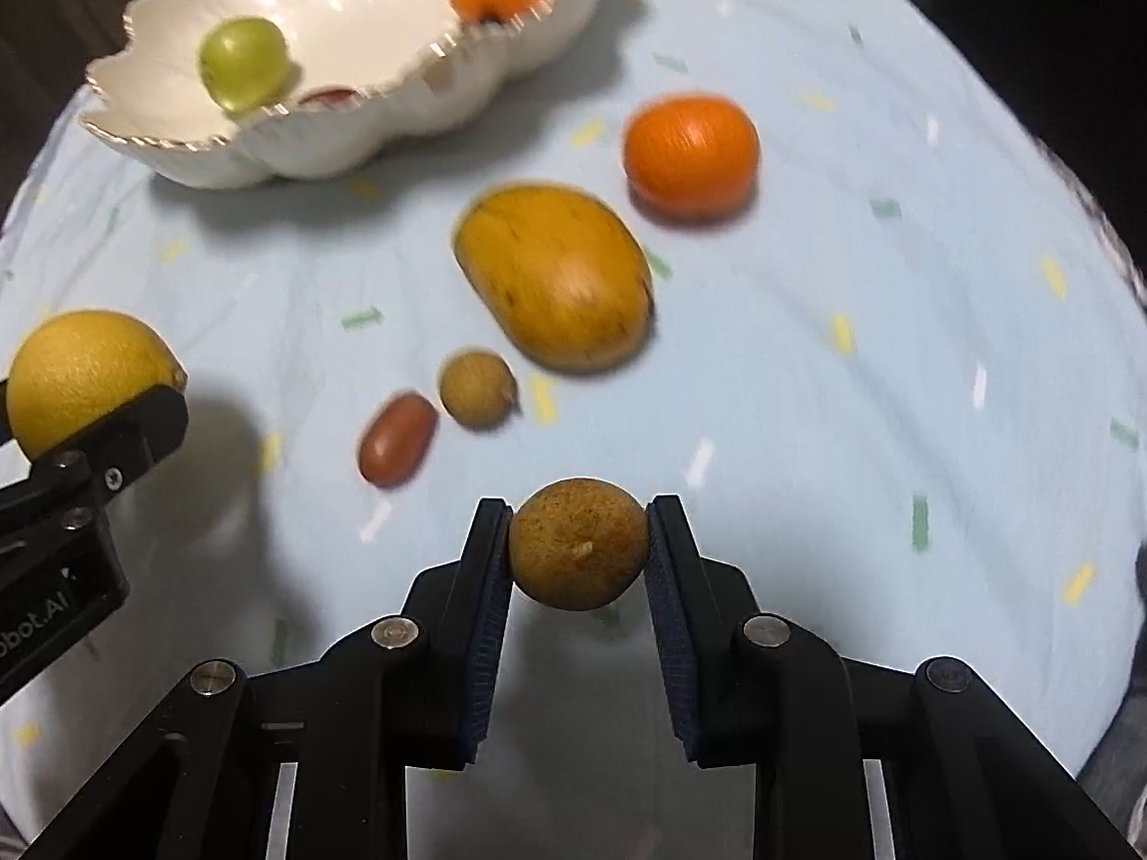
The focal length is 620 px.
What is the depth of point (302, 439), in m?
0.188
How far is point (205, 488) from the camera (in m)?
0.183
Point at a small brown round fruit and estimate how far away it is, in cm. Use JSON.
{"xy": [576, 542], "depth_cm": 10.2}
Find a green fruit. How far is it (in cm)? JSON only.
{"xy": [244, 60], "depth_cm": 23.6}
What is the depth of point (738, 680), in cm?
6.9
